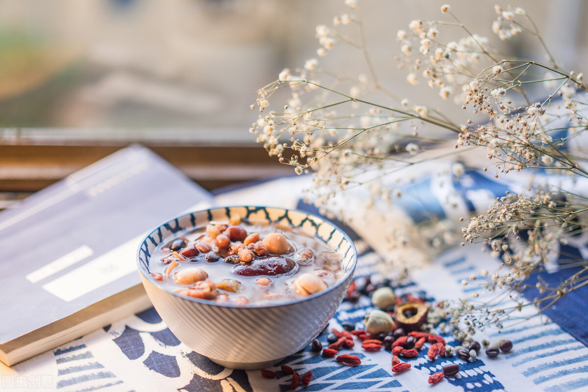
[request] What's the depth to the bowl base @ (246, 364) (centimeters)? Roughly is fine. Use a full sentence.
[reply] The bowl base @ (246, 364) is at a depth of 37 cm.
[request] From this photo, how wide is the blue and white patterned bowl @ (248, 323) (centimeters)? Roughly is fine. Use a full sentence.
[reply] To fit around the blue and white patterned bowl @ (248, 323), the fingers should spread 10 cm.
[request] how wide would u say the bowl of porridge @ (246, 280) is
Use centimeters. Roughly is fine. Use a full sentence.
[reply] The physical width of the bowl of porridge @ (246, 280) comes out to 11 cm.
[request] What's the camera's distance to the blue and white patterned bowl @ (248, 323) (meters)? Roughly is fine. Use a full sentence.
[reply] From the viewpoint of this photo, the blue and white patterned bowl @ (248, 323) is 0.34 m away.
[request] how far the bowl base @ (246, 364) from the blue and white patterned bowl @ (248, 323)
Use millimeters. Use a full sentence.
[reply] distance from the bowl base @ (246, 364) to the blue and white patterned bowl @ (248, 323) is roughly 42 mm
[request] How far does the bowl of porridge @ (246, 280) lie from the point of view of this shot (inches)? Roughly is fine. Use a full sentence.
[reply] The bowl of porridge @ (246, 280) sits 15 in from the camera.
